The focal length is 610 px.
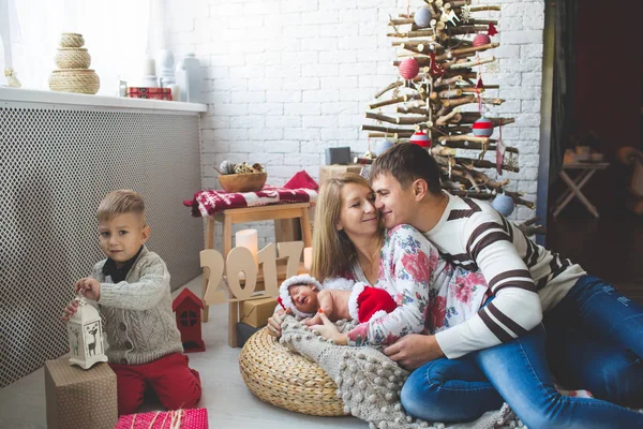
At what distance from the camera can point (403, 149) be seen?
78.2 inches

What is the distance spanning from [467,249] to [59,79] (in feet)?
6.39

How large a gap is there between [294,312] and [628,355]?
110cm

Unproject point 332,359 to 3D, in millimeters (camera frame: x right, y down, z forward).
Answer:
(35, 457, 1909)

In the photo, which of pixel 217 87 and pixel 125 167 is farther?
pixel 217 87

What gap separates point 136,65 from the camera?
3.66 metres

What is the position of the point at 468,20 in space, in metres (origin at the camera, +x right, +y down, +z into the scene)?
(0.67, -0.88, 2.75)

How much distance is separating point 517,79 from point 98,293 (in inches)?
104

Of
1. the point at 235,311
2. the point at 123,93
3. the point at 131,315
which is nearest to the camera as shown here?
the point at 131,315

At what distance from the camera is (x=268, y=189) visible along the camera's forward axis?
3.08 metres

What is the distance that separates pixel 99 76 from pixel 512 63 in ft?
7.50

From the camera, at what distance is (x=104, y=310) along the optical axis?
2.15m

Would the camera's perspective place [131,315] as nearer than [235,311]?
Yes

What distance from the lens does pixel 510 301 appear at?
5.57 feet

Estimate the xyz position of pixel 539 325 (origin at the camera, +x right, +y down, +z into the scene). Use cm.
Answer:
(67, 34, 186)

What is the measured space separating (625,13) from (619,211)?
88.4 inches

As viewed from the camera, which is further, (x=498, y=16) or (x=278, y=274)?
(x=498, y=16)

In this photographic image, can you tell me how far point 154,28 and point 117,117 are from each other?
1171 mm

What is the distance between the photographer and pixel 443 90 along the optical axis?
280 cm

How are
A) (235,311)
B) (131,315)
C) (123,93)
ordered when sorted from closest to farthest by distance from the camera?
1. (131,315)
2. (235,311)
3. (123,93)

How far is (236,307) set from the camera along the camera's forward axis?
267 cm

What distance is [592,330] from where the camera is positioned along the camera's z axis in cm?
199

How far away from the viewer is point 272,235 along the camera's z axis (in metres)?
4.08
